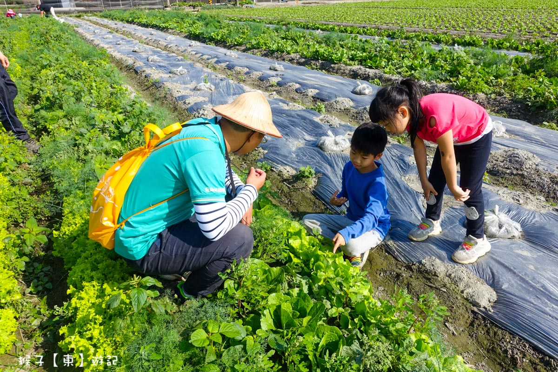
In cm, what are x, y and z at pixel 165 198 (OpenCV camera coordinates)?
(-69, 8, 193)

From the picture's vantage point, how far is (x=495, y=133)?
4.70 m

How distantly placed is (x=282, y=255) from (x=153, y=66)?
8.46m

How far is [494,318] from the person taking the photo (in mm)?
2379

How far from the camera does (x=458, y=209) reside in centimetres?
335

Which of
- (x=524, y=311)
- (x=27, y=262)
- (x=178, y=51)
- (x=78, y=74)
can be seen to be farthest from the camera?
(x=178, y=51)

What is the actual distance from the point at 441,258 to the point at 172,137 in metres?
2.52

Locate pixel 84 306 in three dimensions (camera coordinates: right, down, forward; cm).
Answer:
(-131, 81, 214)

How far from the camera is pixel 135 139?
14.1ft

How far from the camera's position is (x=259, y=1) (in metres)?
43.6

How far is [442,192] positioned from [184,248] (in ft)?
7.52

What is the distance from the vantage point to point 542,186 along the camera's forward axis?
12.1 ft

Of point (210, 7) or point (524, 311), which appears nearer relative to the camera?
point (524, 311)

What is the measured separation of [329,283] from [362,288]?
0.79ft

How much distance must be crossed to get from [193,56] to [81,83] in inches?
222

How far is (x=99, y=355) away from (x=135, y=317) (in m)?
0.27

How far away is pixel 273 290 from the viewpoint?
228 centimetres

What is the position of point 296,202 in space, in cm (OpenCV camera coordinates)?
(21, 19, 382)

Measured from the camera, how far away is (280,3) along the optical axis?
41156 millimetres

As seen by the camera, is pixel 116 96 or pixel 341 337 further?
pixel 116 96

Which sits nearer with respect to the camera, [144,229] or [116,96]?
[144,229]

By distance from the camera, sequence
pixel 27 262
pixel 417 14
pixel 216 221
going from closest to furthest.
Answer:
pixel 216 221 → pixel 27 262 → pixel 417 14

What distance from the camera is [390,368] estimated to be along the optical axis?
1757 millimetres
